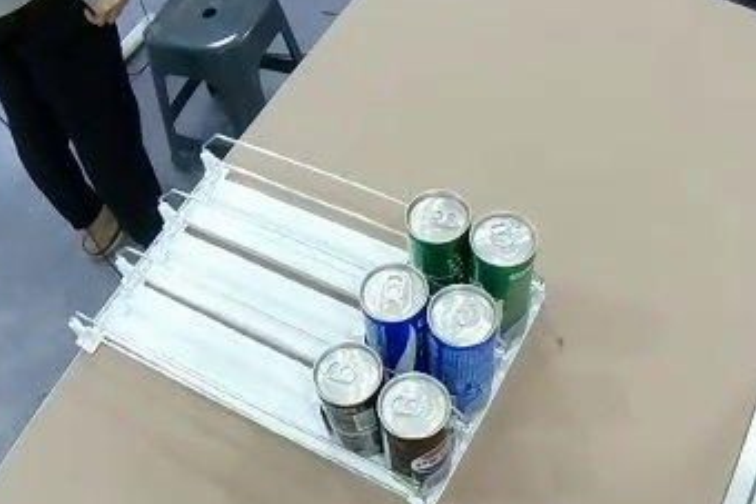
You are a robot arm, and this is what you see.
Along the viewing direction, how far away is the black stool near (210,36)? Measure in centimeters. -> 164.4 cm
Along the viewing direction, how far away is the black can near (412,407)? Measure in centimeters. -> 56.0 cm
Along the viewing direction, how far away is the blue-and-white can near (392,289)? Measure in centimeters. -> 58.5 cm
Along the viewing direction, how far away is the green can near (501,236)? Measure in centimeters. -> 59.6 cm
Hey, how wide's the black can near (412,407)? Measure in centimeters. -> 4.7 cm
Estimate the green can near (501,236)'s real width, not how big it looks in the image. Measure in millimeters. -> 45 mm
